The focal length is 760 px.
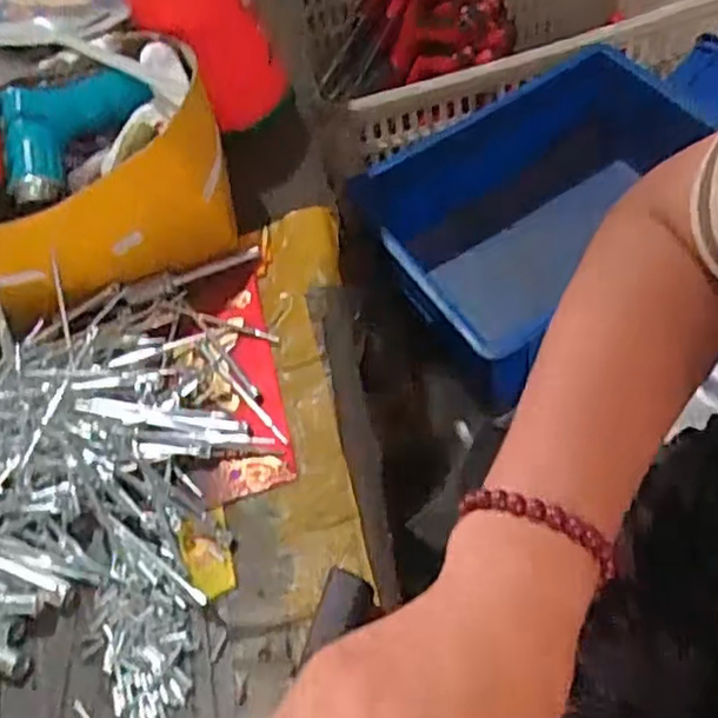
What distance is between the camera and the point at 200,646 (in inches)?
14.11

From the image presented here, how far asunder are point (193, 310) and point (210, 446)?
106 mm

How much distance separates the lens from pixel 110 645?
1.211 ft

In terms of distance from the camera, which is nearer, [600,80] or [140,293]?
[140,293]

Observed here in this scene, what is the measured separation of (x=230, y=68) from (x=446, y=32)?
844 millimetres

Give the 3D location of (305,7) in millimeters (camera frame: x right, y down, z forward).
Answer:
(-107, -706, 1481)

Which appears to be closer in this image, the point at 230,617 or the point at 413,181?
the point at 230,617

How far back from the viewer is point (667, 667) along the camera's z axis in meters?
0.413

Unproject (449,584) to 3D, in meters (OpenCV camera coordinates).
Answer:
(0.034, 0.084, 0.292)

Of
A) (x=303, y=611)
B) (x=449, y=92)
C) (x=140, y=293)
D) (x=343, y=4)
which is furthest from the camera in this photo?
(x=343, y=4)

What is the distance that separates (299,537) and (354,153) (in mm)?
849

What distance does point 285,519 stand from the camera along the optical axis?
0.382 meters

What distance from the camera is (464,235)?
118.9 centimetres

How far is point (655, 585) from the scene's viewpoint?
16.70 inches

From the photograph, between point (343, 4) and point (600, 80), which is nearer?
point (600, 80)

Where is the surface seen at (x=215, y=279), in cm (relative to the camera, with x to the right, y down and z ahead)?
(-9.2, -5.2, 48.8)

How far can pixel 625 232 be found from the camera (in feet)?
1.243

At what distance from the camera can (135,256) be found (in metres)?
0.471

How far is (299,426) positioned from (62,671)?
16.0cm

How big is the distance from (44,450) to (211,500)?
95 millimetres

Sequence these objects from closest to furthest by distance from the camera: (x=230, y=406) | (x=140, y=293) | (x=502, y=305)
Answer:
(x=230, y=406) → (x=140, y=293) → (x=502, y=305)

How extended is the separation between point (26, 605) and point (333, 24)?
1.435 metres

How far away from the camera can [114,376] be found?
433mm
